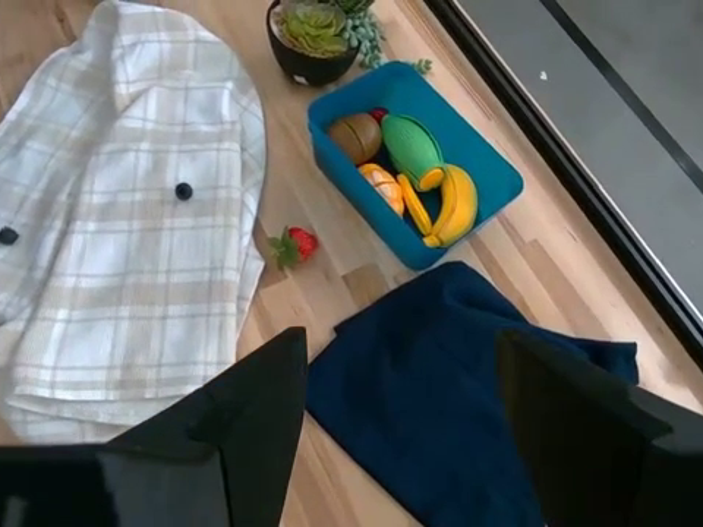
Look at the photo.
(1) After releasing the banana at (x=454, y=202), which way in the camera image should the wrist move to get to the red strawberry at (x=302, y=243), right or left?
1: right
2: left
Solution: 2
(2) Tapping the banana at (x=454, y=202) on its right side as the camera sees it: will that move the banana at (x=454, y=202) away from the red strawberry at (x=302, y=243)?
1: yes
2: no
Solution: 2
